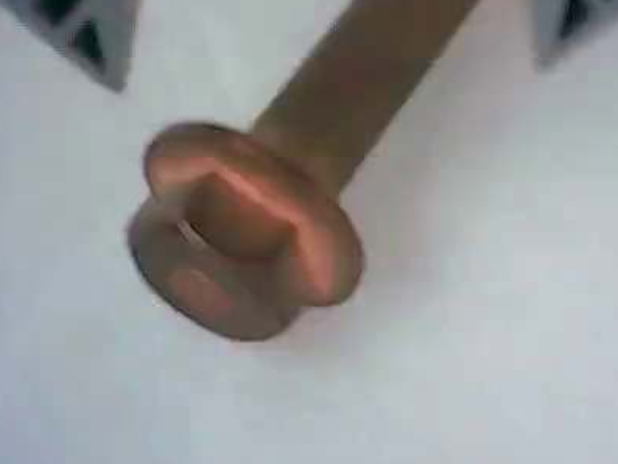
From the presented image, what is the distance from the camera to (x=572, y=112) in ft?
0.54

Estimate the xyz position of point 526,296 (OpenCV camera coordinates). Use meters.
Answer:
(0.057, 0.017, 0.185)

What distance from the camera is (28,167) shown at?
0.529ft

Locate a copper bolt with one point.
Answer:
(246,235)

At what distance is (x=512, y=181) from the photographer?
17.0cm

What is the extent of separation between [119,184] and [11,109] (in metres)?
0.03

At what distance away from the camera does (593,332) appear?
0.630ft

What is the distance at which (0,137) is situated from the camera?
0.16 m

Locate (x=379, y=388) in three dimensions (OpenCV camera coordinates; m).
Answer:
(0.019, 0.043, 0.196)

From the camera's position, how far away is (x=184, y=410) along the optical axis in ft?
0.64

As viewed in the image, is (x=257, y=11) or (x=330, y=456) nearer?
(x=257, y=11)

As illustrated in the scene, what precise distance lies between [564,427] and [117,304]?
5.14 inches

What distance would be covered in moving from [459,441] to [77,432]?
109mm

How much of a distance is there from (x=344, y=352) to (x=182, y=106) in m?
0.08

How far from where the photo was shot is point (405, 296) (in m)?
0.18

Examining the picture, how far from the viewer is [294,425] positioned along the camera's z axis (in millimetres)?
200
